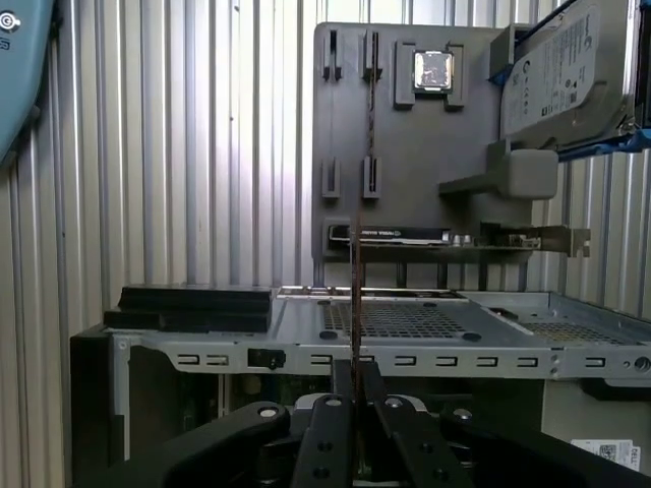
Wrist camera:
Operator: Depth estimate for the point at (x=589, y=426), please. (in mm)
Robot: About 233 mm.
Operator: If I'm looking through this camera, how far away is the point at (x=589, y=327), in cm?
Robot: Somewhere near 30.6 cm.
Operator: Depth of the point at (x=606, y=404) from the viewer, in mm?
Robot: Somewhere near 232 mm.
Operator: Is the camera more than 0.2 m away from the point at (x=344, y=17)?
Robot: Yes
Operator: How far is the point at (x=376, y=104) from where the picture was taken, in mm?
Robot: The camera is 359 mm from the point at (x=376, y=104).
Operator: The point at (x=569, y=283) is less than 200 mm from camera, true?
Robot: No
